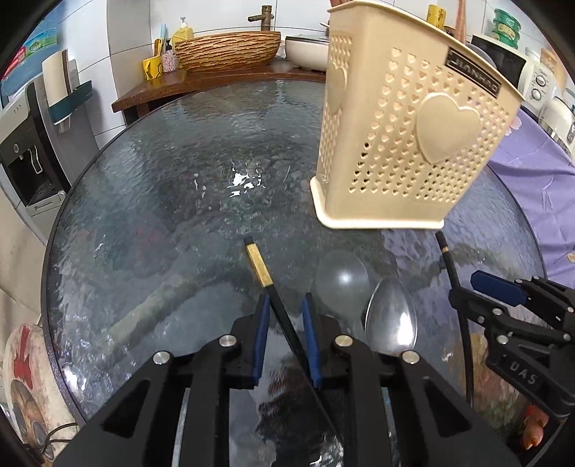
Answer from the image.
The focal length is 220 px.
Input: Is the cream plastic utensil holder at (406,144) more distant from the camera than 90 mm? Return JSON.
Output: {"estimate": true}
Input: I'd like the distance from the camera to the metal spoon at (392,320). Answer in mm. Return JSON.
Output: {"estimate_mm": 113}
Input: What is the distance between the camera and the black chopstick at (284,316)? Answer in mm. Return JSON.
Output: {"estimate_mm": 129}
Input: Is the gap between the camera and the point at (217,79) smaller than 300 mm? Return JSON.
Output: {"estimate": false}
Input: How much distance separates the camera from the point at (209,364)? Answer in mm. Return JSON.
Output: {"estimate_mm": 66}
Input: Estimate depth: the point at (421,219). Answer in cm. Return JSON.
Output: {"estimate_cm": 17.1}
